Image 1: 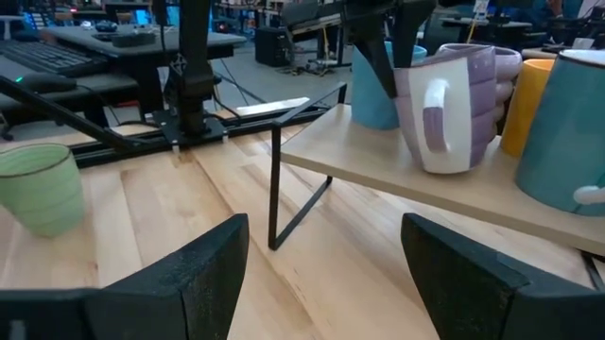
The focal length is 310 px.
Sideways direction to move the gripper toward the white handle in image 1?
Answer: right
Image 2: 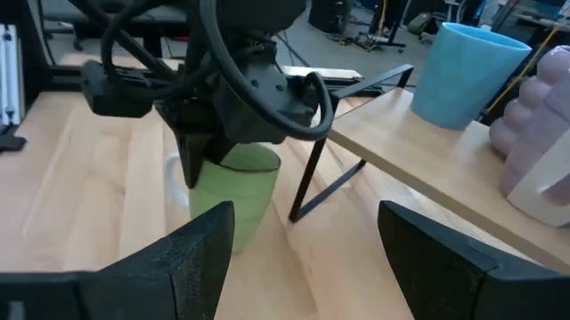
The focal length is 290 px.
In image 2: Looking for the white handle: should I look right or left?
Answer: left
